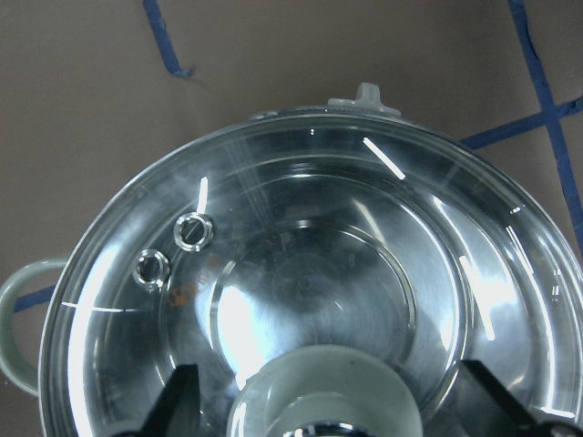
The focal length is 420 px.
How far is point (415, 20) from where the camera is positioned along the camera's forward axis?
293 millimetres

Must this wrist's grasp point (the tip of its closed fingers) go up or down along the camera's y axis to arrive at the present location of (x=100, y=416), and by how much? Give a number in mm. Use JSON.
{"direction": "down", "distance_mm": 33}

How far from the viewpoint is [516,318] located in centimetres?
20.4

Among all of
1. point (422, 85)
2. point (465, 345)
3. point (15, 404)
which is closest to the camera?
point (465, 345)

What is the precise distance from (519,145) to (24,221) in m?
0.36

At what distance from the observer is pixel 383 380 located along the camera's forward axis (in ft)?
0.49

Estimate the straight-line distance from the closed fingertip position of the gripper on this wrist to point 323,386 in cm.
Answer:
1.4

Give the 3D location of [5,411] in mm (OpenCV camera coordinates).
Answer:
(-226, 152, 324)

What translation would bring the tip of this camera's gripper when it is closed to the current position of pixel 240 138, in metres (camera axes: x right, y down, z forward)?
(-0.035, -0.093, 0.020)

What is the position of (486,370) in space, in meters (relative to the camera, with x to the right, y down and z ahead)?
(0.061, 0.050, 0.136)

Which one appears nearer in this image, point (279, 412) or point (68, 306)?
point (279, 412)

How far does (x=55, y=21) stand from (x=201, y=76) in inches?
4.31

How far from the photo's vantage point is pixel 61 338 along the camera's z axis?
0.18 meters

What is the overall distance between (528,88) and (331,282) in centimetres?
19.8

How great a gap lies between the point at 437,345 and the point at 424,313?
21 millimetres

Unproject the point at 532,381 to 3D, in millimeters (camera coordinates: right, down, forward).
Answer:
(113, 80, 201)

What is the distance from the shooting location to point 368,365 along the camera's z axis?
14.8cm

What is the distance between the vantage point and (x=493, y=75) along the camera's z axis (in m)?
0.30

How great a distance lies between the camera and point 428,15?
0.959 feet

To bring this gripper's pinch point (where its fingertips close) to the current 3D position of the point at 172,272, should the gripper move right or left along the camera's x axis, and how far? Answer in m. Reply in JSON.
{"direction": "left", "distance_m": 0.076}

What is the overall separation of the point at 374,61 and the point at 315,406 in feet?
0.78

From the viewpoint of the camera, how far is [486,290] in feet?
0.71

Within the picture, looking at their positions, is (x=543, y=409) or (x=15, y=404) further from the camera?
(x=15, y=404)

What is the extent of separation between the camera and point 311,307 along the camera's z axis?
0.26 meters

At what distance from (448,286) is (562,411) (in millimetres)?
78

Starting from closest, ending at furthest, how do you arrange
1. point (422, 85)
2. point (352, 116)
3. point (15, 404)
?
point (352, 116) < point (422, 85) < point (15, 404)

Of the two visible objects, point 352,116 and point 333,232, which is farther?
point 333,232
